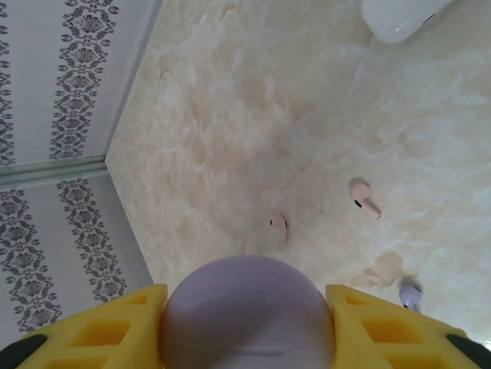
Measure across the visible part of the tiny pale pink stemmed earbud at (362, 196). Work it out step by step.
Actual span ≈ 2.7 cm
Opposite edges: (357, 184), (369, 214)
Span in pixels = √((369 − 357)² + (214 − 184)²) = 32 px
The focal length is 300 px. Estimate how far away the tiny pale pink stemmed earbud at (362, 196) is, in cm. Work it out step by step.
Distance from the camera = focal length × actual span ÷ span in pixels = 300 × 2.7 ÷ 32 = 25.3 cm
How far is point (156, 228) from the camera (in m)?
0.584
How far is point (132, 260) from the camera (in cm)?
72.1
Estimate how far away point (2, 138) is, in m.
0.565
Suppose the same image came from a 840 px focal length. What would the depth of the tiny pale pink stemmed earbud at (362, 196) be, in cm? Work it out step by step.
Distance from the camera = focal length × actual span ÷ span in pixels = 840 × 2.7 ÷ 32 = 70.9 cm
